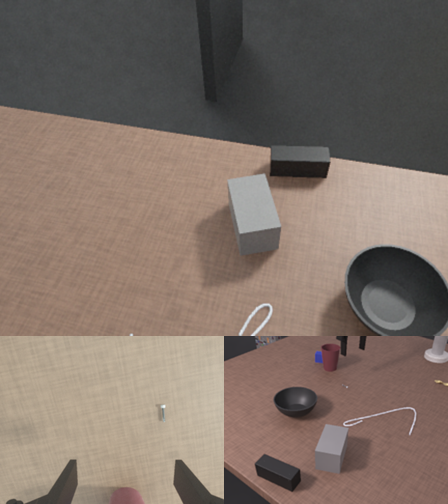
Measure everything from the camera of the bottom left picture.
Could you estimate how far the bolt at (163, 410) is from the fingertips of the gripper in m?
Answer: About 0.109 m.
